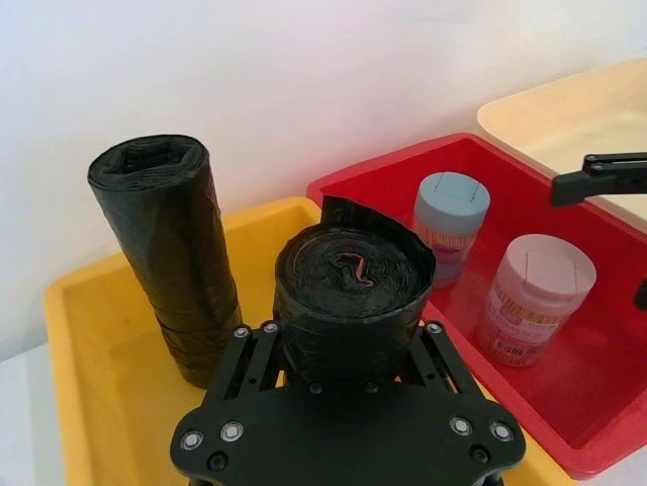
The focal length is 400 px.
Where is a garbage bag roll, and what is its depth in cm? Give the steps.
Location: (349, 289)
Opposite edges: (275, 275), (416, 324)
Apparent size = sqrt((416 - 275)^2 + (324 - 275)^2) = 149 px
True size: about 4.5 cm
Depth = focal length * true size / apparent size = 400 * 4.5 / 149 = 12.1 cm
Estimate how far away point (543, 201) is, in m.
0.32
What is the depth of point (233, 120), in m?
0.27
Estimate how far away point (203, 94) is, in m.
0.25
